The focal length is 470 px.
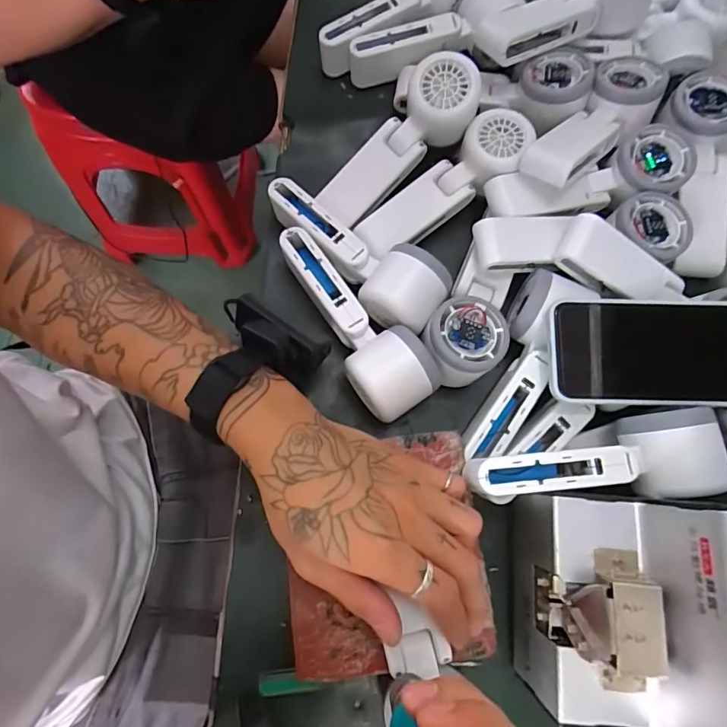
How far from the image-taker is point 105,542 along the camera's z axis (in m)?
0.399

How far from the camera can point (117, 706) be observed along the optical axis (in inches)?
17.35

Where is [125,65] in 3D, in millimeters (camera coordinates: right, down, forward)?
(-268, -336, 517)

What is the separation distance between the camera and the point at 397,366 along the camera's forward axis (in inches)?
13.31

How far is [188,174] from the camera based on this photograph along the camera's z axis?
84.1 cm

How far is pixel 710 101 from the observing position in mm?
390

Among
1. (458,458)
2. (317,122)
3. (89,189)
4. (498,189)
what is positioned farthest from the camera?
(89,189)

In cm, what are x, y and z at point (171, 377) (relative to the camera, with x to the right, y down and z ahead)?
(-12.1, 0.9, 29.4)

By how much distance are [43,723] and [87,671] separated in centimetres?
6.1

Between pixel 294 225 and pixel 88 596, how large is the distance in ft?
1.115

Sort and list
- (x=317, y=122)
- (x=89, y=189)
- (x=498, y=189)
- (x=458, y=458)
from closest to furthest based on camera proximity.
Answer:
1. (x=458, y=458)
2. (x=498, y=189)
3. (x=317, y=122)
4. (x=89, y=189)

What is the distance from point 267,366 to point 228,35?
1.214 ft

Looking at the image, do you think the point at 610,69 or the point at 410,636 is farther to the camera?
the point at 610,69

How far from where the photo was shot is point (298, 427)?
0.289m

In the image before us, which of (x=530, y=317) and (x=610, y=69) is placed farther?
(x=610, y=69)

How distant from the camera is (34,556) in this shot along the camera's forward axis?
1.033ft

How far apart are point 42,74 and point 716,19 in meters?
0.735

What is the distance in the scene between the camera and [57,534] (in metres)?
0.340

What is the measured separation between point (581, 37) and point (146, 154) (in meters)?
0.649

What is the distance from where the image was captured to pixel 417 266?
1.147ft

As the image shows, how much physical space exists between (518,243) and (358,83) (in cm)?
22.6

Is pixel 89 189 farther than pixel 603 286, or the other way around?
pixel 89 189

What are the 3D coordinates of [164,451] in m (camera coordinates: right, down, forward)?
(-0.208, 0.090, 0.488)
